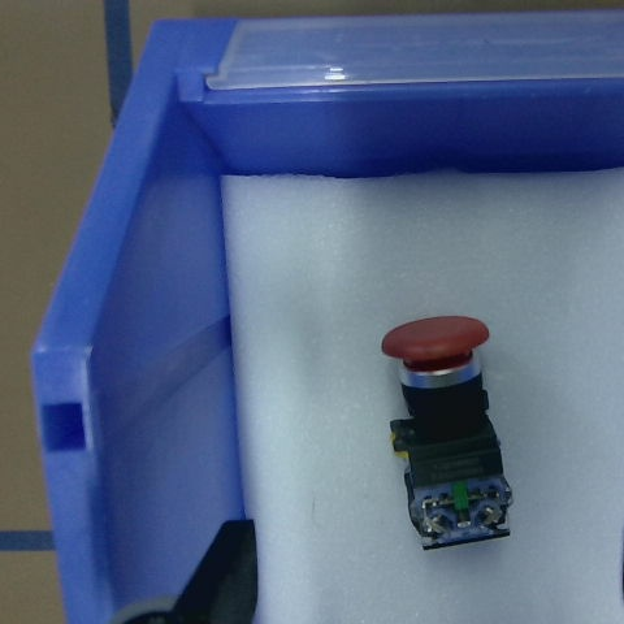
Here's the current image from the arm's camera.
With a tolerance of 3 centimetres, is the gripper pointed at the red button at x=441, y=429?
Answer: yes
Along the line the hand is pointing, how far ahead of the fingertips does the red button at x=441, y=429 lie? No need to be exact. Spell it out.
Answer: five centimetres
